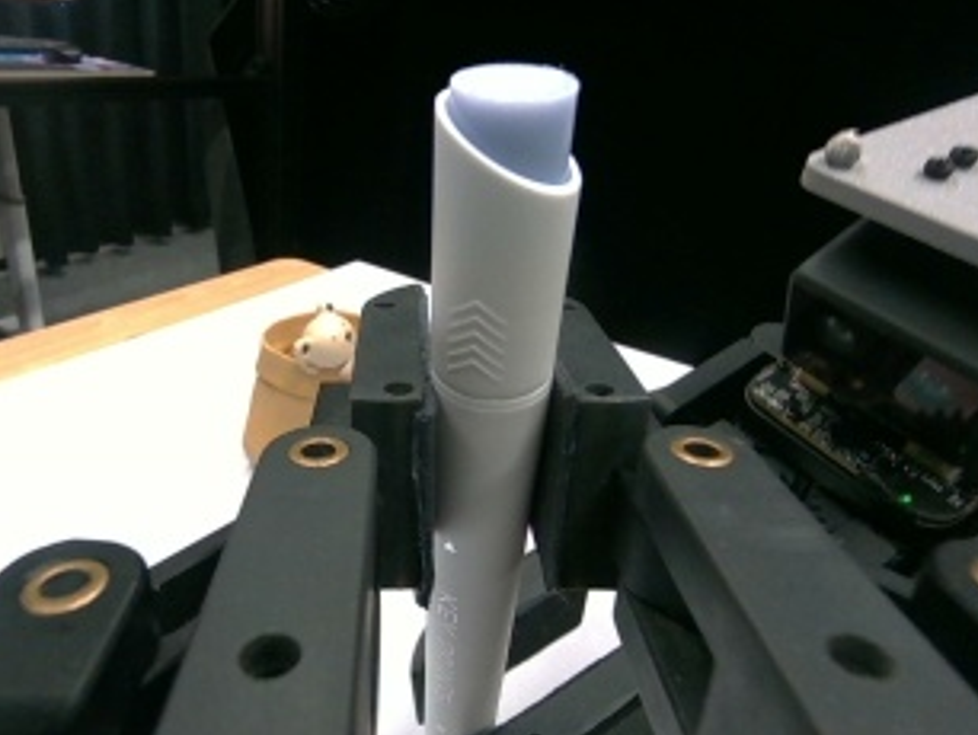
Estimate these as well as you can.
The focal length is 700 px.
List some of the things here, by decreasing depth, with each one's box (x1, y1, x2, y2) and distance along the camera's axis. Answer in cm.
1. brown paper cup: [243, 313, 345, 463], 35.5 cm
2. small beige toy: [294, 304, 355, 380], 33.4 cm

